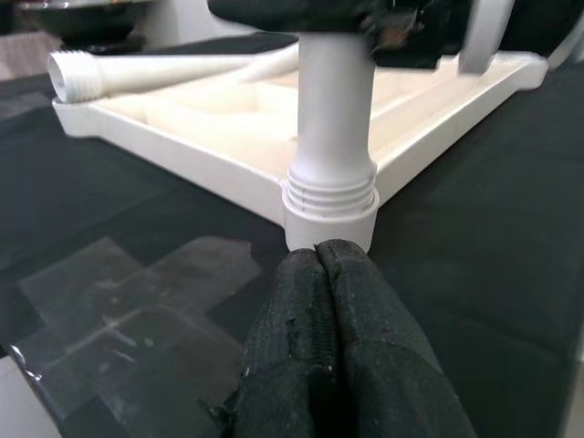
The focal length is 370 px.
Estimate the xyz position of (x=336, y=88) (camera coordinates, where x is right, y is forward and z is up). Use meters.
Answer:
(0.016, 0.144, 0.051)

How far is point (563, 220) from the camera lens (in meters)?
0.23

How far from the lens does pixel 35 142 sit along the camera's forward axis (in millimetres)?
370

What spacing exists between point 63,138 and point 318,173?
33.0 cm

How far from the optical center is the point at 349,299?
0.226 feet

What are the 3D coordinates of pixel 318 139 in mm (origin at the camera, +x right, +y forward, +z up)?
(10, 161, 35)

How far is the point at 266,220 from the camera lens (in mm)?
222

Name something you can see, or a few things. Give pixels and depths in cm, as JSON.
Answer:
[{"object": "socket", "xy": [330, 195], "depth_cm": 16.6}]

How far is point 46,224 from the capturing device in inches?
9.46

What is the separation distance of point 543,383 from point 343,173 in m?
0.11

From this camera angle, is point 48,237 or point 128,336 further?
point 48,237

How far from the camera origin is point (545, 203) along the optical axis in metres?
0.24

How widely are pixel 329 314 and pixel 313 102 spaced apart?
10.7cm

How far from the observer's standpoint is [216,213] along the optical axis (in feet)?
0.78

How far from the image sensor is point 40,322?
0.555 feet

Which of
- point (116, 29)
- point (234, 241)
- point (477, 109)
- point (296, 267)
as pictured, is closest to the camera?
point (296, 267)

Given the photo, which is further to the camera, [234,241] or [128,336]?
[234,241]

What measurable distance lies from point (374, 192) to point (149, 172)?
0.631 feet
